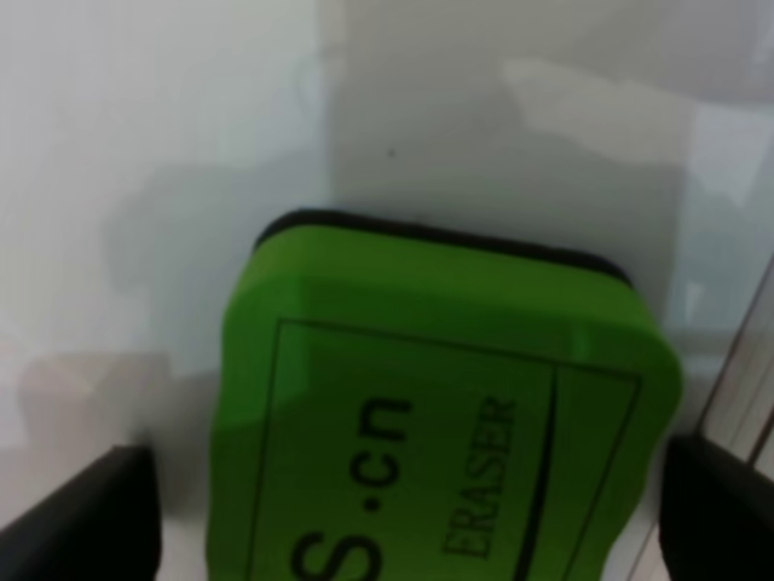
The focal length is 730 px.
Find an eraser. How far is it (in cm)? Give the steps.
Position in the image: (434, 412)
Edges: (220, 393), (673, 412)
Apparent size = sqrt((673 - 220)**2 + (412 - 393)**2) = 453 px
True size ~ 5.6 cm
Depth = focal length * true size / apparent size = 730 * 5.6 / 453 = 9.0 cm
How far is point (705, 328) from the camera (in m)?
0.105
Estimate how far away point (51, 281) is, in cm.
10.9
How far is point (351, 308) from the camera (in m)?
0.084
